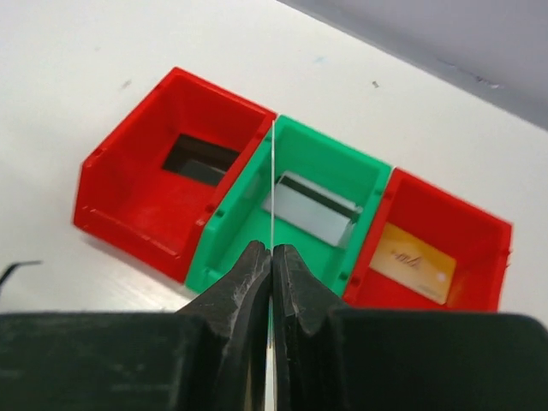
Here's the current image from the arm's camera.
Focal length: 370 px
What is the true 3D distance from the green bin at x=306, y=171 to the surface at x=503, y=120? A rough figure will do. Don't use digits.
three hundred five millimetres

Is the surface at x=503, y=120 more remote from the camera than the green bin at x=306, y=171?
yes

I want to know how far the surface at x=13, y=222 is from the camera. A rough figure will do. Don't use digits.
three hundred sixty millimetres

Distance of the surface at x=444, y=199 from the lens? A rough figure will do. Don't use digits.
three hundred thirty-four millimetres

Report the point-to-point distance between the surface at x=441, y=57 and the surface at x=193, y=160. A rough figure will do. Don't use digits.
three hundred ninety-five millimetres

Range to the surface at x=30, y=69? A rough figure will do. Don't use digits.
four hundred forty-nine millimetres

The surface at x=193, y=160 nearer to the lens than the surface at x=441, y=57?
yes

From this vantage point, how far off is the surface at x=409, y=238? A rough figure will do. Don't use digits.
three hundred eighty-five millimetres

